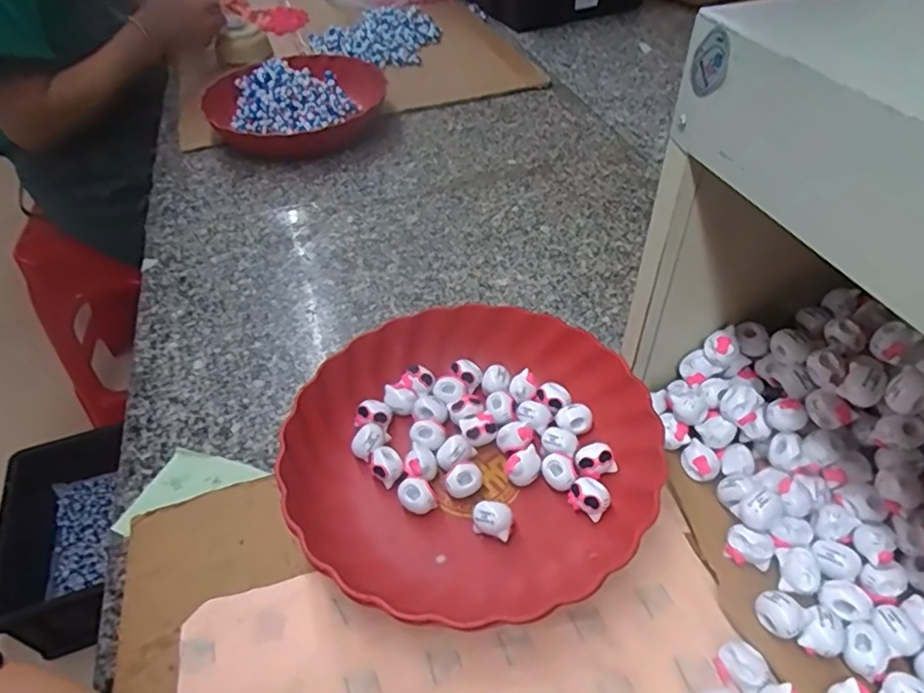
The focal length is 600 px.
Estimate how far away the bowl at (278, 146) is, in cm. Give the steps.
Endpoints: (201, 102), (384, 102)
Actual size ≈ 25.4 cm
Apparent size = 384 - 201 = 183 px
Depth = focal length · actual size / apparent size = 600 · 25.4 / 183 = 83.3 cm
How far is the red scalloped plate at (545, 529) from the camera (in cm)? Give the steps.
Endpoints: (276, 466), (667, 466)
Actual size ≈ 27.2 cm
Apparent size = 667 - 276 = 391 px
Depth = focal length · actual size / apparent size = 600 · 27.2 / 391 = 41.7 cm
